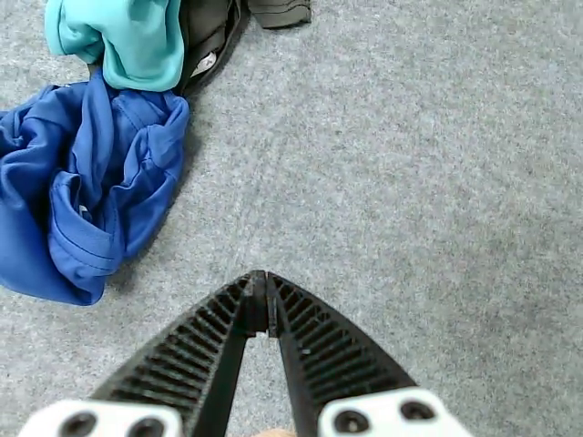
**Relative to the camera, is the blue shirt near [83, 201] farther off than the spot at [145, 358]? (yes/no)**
Yes

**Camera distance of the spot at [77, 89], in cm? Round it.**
Roughly 28 centimeters.

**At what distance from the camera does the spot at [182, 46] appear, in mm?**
Estimated at 293 millimeters.

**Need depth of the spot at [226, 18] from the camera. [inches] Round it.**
Its depth is about 13 inches.

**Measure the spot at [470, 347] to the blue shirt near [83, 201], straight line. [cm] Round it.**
I'd say 28 centimeters.

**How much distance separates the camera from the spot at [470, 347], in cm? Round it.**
About 29 centimeters.

